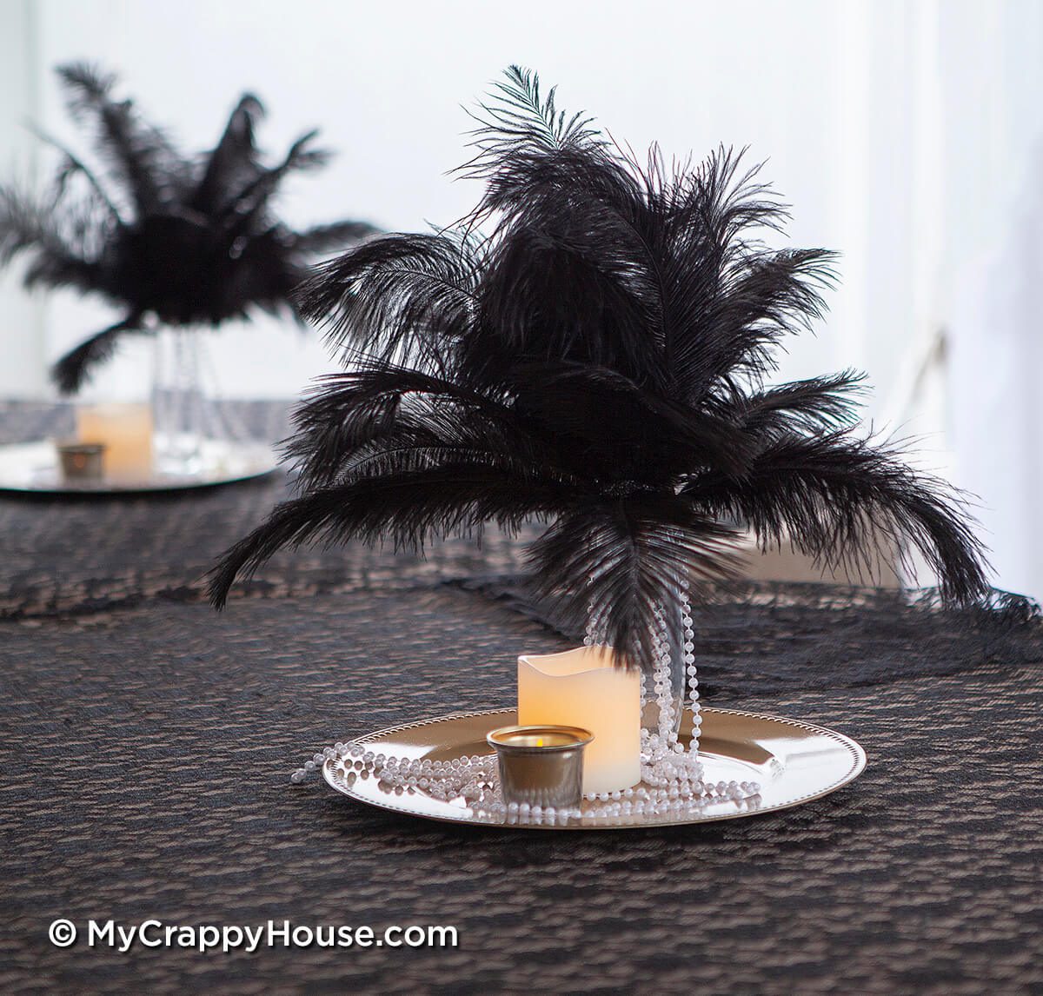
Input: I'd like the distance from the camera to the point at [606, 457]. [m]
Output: Approximately 1.32 m.
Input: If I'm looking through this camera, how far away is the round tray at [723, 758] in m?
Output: Approximately 1.38 m.
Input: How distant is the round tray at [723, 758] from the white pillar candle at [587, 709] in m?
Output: Approximately 0.11 m.
